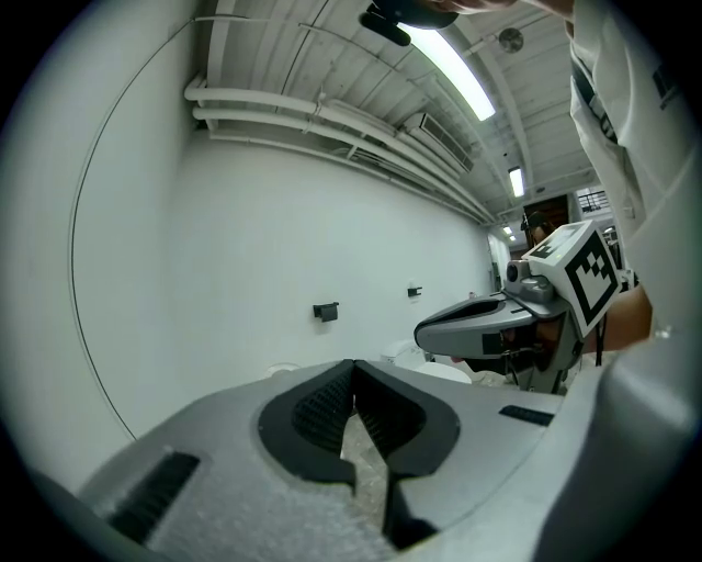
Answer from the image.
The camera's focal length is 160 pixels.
How far off is the surface at (229, 308) from whoever took this picture?
Options: 0.20m | 0.43m | 2.09m | 0.95m
Answer: 0.95m
is the camera less than 3.8m away from the surface at (445, 268)
Options: No | Yes
Answer: Yes
Please compute the straight-line distance between the surface at (309, 306) and the surface at (269, 279).
Options: 0.70m | 0.36m | 0.19m
Answer: 0.36m
the camera and the surface at (328, 345) more than 0.92m apart?
Options: No | Yes
Answer: Yes
Need depth of the surface at (309, 306) from the camera.
Options: 2.27m | 1.25m | 0.68m
Answer: 1.25m
The surface at (419, 238) — depth?
Options: 14.43m | 7.60m | 2.11m | 4.00m
Answer: 2.11m
The surface at (249, 220) is how far from the surface at (419, 238)?
Options: 1.97m | 2.79m
Answer: 1.97m
So how far away from us is the surface at (249, 220) in this picture?
Options: 1.07m | 0.68m
Answer: 1.07m
